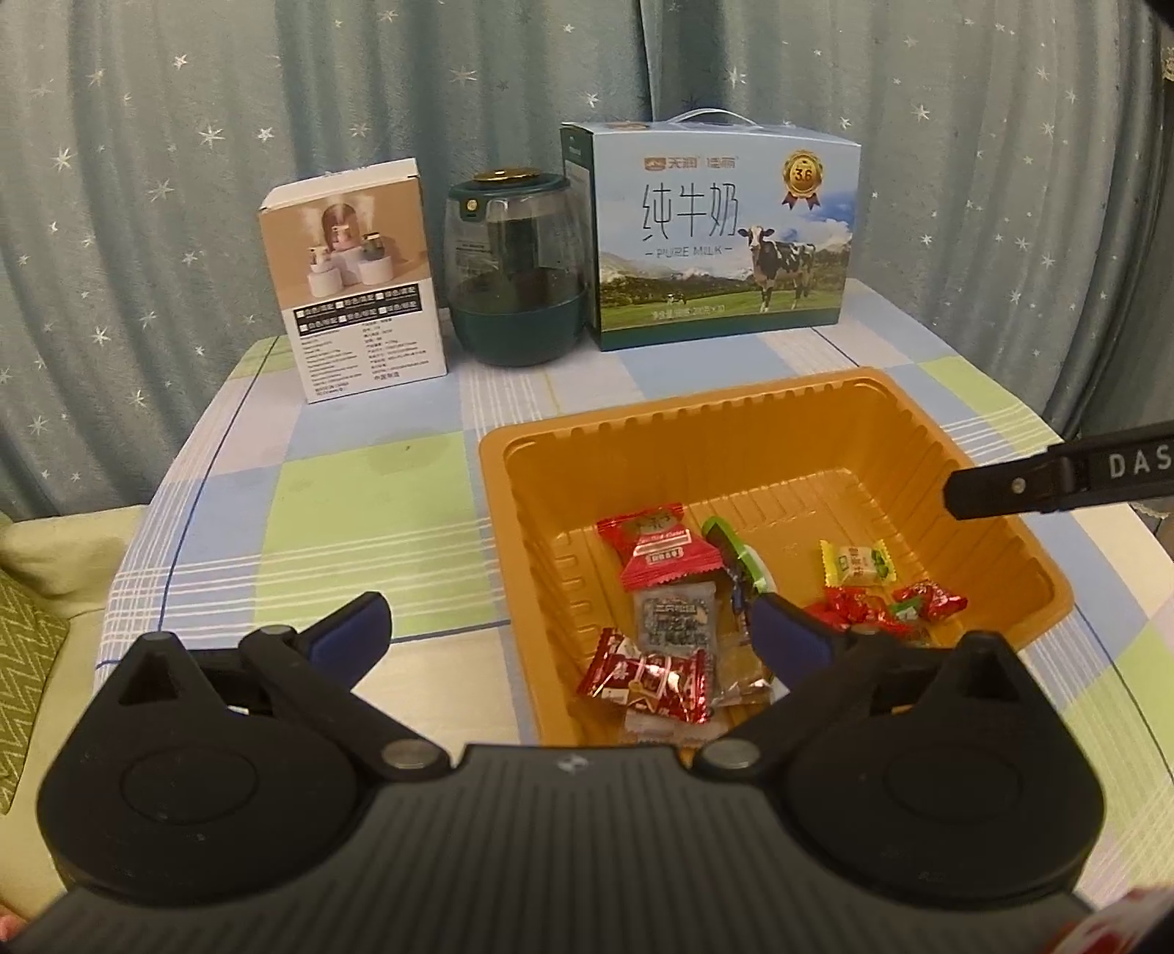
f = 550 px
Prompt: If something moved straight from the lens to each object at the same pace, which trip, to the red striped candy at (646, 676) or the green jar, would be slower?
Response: the green jar

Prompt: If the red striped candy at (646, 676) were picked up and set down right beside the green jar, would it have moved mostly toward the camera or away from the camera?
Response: away from the camera

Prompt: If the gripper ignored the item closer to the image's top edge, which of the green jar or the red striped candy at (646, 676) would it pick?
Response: the red striped candy

